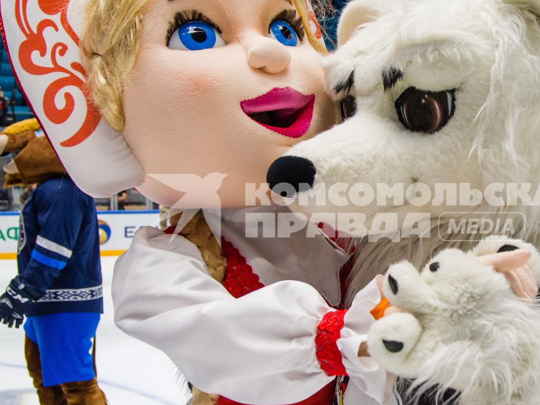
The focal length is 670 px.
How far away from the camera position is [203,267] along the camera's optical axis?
0.98m

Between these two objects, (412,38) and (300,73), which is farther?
(300,73)

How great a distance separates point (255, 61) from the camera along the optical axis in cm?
97

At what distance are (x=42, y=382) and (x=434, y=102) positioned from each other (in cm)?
251

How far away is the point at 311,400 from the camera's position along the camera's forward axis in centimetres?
97

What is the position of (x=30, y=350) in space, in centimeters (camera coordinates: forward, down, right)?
(300, 63, -100)

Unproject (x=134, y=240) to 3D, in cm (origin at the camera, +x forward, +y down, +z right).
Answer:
(102, 6, -19)

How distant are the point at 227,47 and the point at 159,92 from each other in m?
0.12

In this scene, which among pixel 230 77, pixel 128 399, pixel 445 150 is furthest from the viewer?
pixel 128 399

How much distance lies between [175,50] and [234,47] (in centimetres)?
9

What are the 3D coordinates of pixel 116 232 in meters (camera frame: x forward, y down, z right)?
(8.18, 0.36, -1.76)

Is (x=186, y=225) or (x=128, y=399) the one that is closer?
(x=186, y=225)

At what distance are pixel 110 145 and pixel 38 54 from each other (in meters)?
0.18

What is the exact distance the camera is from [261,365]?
829 millimetres

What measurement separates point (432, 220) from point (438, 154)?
3.9 inches

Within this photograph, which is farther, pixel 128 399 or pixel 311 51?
pixel 128 399

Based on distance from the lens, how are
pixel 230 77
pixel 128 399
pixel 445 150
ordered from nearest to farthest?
1. pixel 445 150
2. pixel 230 77
3. pixel 128 399

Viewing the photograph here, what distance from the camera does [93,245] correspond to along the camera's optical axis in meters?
2.91

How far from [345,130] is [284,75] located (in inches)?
7.7

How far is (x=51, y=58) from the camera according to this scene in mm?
1094

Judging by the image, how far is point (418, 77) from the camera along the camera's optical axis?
2.68 feet

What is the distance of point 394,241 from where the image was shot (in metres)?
0.92

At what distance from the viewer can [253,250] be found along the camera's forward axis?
3.49 ft
